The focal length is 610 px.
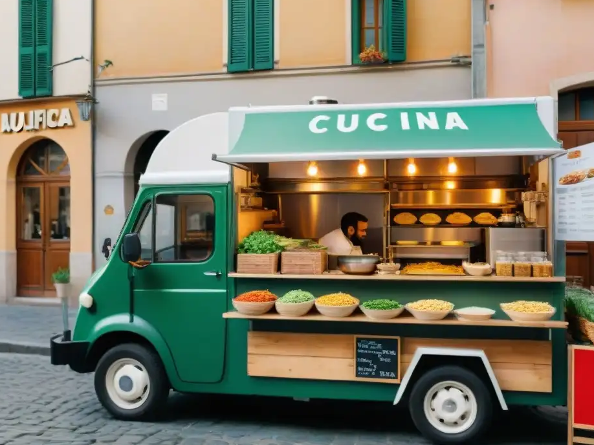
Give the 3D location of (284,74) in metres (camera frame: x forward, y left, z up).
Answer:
(11.75, 0.24, 2.87)

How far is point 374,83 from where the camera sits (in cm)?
1135

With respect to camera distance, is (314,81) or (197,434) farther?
(314,81)

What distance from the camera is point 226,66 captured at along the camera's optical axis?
1203cm

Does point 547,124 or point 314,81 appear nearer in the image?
point 547,124

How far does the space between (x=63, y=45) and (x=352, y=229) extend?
8343 mm

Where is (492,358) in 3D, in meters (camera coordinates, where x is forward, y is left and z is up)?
(5.27, -1.69, -1.17)

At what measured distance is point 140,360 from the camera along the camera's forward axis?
5892mm

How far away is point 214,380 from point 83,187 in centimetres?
833

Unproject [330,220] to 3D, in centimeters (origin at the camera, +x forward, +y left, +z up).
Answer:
(980, -55, 3)

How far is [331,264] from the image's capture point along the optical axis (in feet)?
22.3

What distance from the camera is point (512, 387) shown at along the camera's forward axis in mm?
5230

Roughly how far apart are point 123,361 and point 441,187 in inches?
219

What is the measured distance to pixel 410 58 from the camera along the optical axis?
11.2 meters

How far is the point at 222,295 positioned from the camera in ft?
19.2

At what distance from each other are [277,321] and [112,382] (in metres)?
1.78

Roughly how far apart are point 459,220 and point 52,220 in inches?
363

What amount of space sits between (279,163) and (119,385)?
4.03 meters

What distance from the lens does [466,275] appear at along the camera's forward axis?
18.3 ft

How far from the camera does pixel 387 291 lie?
18.2 feet

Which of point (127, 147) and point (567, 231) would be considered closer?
point (567, 231)
